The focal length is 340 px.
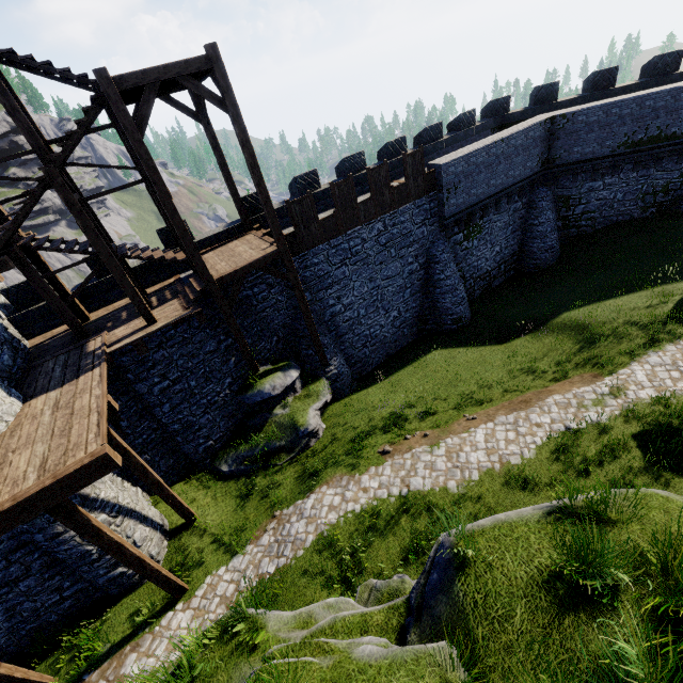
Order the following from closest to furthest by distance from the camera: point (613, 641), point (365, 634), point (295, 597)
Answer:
point (613, 641), point (365, 634), point (295, 597)

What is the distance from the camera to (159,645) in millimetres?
9281

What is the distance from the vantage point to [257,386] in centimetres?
1392

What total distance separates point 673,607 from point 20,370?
1617 cm

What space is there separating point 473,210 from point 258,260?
1267cm

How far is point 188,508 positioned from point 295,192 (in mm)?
14982

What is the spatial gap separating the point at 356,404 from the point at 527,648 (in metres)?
11.9

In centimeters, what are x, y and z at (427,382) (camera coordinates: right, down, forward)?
(408, 195, 1622)

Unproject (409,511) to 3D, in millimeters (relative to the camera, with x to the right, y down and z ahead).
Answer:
(2036, 5113, 10258)

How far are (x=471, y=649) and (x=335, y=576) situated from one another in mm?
5768

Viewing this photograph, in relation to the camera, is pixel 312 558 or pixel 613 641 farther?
pixel 312 558

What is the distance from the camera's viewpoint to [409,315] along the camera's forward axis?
19750 mm

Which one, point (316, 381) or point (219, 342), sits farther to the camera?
point (316, 381)

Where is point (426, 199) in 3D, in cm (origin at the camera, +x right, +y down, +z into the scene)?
(422, -709, 1698)

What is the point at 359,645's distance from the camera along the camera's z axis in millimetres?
4836

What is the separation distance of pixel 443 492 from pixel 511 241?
17.7 meters

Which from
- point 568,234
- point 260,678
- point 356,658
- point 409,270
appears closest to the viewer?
point 260,678

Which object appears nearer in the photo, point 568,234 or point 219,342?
point 219,342

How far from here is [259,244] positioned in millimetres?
14023

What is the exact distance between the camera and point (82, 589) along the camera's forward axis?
10.1 m

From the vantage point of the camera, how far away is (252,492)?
43.0 ft

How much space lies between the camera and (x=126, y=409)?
1209cm

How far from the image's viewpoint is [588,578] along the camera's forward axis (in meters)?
4.39
